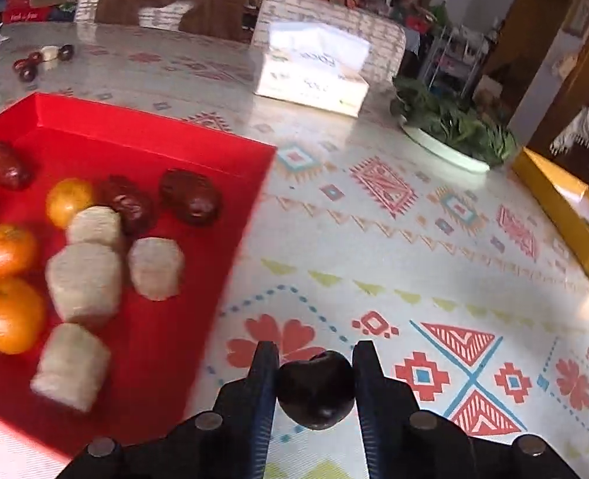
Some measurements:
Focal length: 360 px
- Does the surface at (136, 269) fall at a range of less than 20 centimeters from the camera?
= yes
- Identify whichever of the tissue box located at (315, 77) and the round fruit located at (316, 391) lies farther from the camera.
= tissue box
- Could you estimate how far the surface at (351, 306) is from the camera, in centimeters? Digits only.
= 22
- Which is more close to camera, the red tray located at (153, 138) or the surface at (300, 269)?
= surface at (300, 269)
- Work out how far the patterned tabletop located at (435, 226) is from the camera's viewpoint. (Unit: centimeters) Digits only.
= 32
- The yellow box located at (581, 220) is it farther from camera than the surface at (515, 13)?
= no
